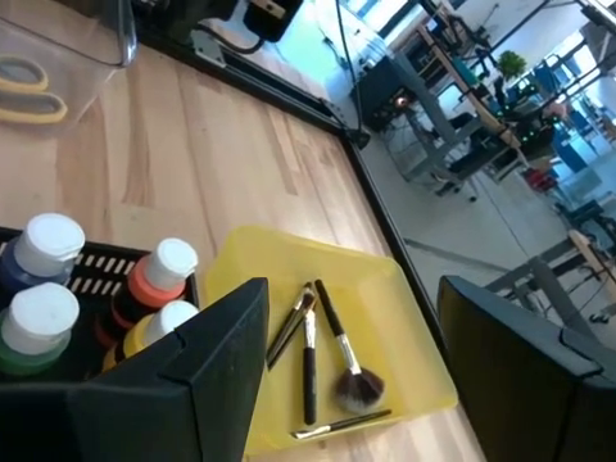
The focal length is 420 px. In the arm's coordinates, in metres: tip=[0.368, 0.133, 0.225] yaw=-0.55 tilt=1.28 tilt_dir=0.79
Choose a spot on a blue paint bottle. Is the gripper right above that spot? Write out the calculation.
Blue paint bottle: at (36, 262)
Going straight down, the gripper lands: below the picture
Offset right in the picture ≈ -0.084 m
Offset up in the picture ≈ 0.073 m
Picture right, in the arm's axes = (cos(yaw), sin(yaw)) = (cos(-0.55), sin(-0.55)) = (0.853, -0.523)
Picture up, in the arm's axes = (-sin(yaw), cos(yaw)) = (0.523, 0.853)
Move = offset right × picture right + offset up × picture up = -0.084 × (0.853, -0.523) + 0.073 × (0.523, 0.853) = (-0.033, 0.106) m
Goal = tip + move = (0.368, 0.133) + (-0.033, 0.106) = (0.335, 0.239) m
Length of the move = √((-0.033)² + 0.106²) = 0.111 m
Lined up (within 0.02 m)? 0.111 ≥ 0.02, so no
